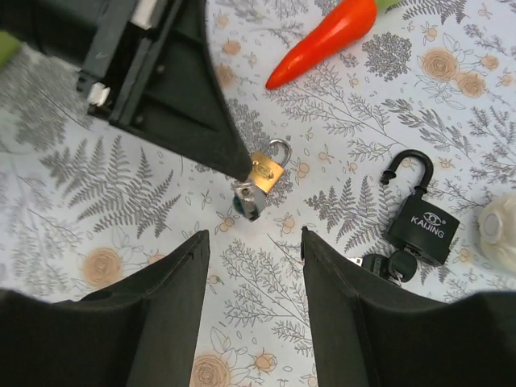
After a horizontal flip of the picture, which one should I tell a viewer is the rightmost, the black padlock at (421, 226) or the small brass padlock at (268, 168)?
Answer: the small brass padlock
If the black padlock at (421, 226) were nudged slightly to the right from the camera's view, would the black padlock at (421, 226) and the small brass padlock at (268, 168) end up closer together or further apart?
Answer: further apart
